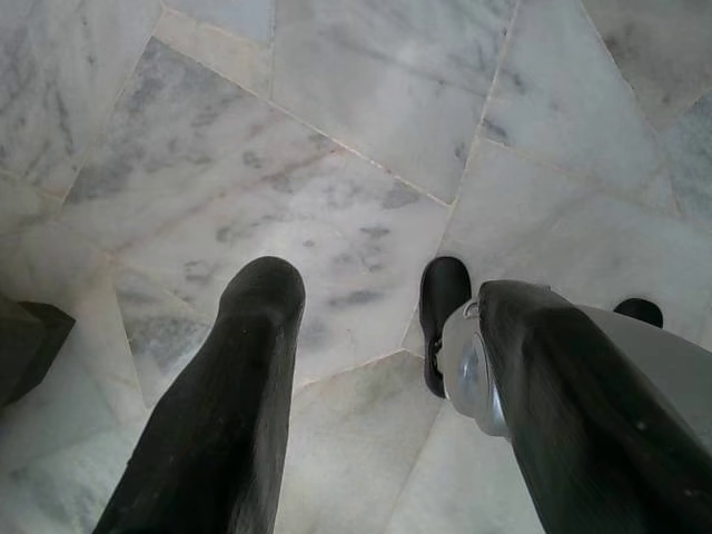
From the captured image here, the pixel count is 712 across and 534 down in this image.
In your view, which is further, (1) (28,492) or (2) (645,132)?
(1) (28,492)

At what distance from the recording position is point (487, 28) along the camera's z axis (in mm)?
610

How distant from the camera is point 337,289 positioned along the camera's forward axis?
0.633m

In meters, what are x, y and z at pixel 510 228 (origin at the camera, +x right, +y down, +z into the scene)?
(0.204, -0.049, 0.617)

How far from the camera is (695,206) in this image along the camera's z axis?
1.988 ft

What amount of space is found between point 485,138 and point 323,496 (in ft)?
1.822

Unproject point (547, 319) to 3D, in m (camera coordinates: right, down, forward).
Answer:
(0.032, 0.009, 0.076)

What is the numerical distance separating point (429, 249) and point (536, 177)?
6.86 inches

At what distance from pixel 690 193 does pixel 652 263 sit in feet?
0.348

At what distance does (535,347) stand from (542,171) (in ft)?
1.956

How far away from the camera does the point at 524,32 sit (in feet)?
1.992

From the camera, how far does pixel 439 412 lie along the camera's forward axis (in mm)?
631

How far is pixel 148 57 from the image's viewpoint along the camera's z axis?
644 mm

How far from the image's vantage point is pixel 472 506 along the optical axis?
635 millimetres

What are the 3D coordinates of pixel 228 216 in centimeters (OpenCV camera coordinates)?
(-18.7, -6.8, 64.2)

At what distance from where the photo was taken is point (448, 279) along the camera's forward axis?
596mm

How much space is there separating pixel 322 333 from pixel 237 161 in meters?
0.270

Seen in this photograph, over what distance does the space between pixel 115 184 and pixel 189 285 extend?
18.4cm

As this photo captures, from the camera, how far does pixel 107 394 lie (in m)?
0.672

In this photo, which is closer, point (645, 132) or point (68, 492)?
point (645, 132)
